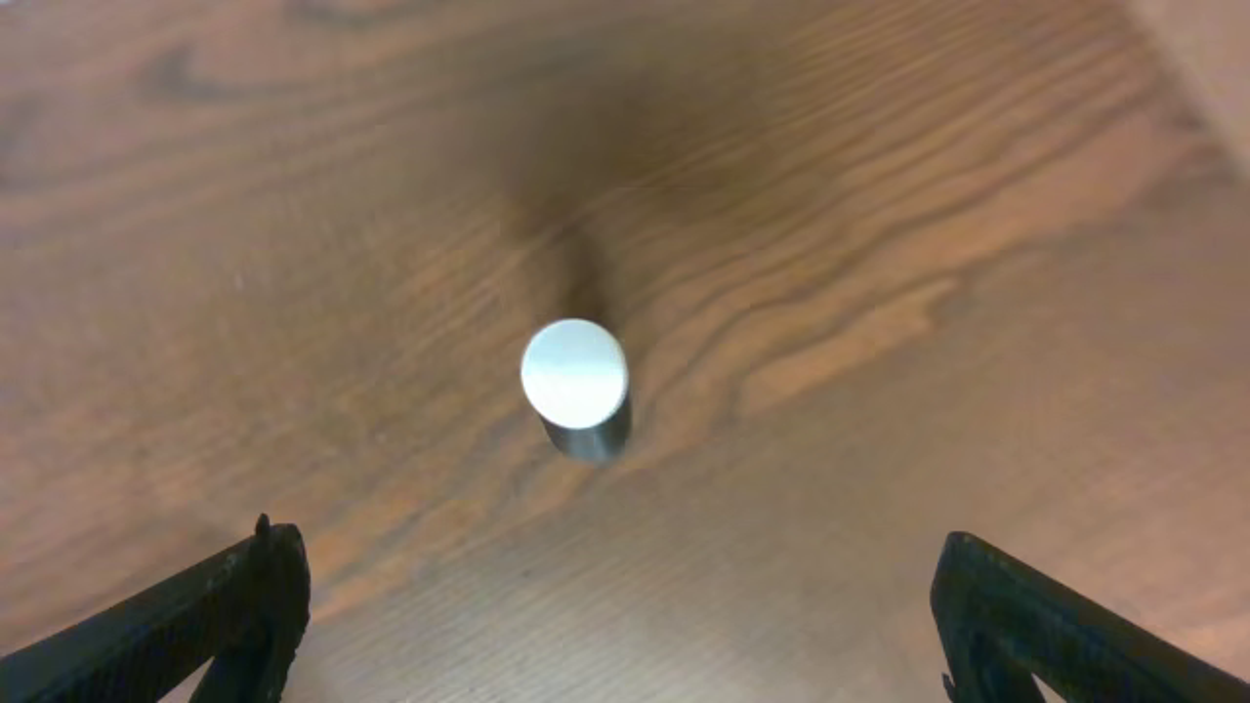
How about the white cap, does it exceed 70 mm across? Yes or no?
No
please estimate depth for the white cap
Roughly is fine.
~176 mm
